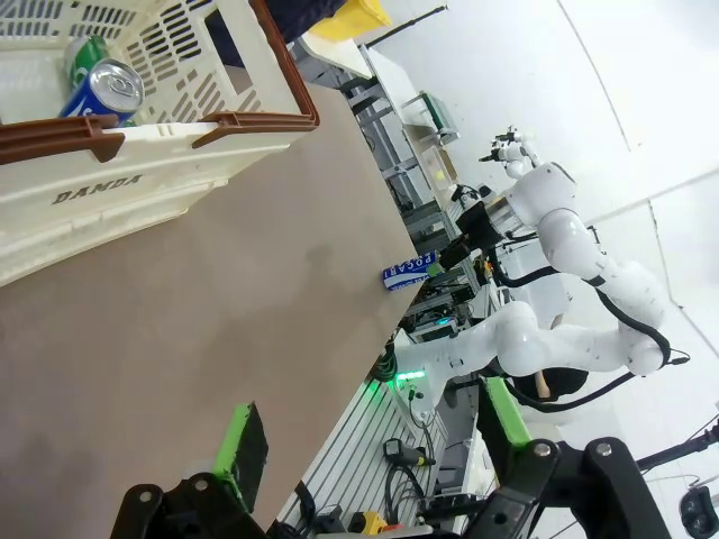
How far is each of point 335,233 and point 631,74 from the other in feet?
10.46

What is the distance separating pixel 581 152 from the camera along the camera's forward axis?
9.464 ft

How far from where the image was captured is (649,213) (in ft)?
9.23

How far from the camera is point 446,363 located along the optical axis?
3.318 ft

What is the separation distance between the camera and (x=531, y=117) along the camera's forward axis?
2927 mm

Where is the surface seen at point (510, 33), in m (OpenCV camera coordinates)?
(1.262, -1.974, 2.697)

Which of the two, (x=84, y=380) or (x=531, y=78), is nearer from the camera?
(x=84, y=380)

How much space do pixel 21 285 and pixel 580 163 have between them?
11.670 ft

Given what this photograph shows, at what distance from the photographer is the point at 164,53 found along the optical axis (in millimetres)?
366

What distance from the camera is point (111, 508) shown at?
26.2cm

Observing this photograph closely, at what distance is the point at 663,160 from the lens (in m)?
2.59

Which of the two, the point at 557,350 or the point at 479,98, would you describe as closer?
the point at 557,350

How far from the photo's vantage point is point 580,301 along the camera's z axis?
3.19m

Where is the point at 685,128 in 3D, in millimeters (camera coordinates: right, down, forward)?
(2750, -1241, 2393)

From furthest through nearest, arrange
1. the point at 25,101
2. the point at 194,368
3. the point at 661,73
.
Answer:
the point at 661,73 > the point at 194,368 > the point at 25,101

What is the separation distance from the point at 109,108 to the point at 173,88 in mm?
182

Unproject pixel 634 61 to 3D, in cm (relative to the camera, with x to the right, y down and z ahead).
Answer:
(225.5, -174.8, 238.0)

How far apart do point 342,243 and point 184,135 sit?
0.64 metres

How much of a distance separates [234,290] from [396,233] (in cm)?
74.2

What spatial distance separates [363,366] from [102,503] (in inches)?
21.10

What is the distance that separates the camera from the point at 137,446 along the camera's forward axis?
0.32 m

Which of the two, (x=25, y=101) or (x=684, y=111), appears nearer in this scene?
(x=25, y=101)

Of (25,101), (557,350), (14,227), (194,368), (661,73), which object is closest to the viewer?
(14,227)
